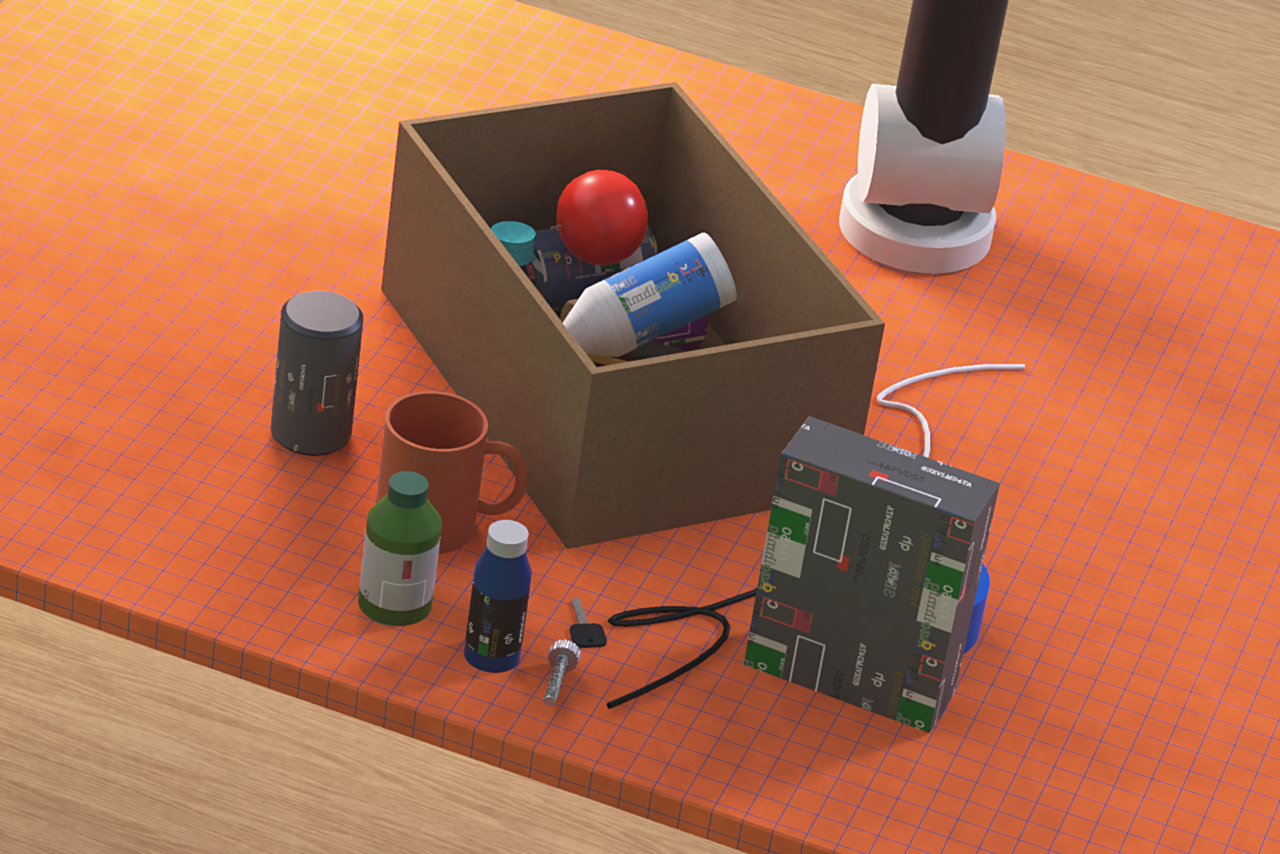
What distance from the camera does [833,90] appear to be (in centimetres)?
580.8

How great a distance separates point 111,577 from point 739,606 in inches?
19.30

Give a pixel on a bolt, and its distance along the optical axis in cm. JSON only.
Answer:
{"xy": [561, 663], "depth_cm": 319.1}

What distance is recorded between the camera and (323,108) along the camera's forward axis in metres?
3.833

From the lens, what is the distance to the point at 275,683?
10.459ft

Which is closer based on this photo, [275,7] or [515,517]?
[515,517]

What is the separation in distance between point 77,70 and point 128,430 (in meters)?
0.559

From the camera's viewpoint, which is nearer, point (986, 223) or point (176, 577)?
point (176, 577)

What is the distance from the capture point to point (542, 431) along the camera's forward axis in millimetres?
3342

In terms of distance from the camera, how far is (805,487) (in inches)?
123.35

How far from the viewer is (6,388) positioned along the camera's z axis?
11.214 feet

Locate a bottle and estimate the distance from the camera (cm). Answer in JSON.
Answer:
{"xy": [499, 600], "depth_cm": 315.7}

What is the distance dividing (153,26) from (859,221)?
70.0 cm

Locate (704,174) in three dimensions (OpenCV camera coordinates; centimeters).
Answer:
(5.5, -21.5, 357.9)

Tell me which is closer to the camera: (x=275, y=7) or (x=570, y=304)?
(x=570, y=304)

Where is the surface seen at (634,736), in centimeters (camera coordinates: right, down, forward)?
(-0.4, 23.2, 315.6)

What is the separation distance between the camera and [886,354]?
3.619 meters

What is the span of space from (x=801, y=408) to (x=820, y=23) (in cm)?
265.7

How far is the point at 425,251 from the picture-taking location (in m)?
3.500
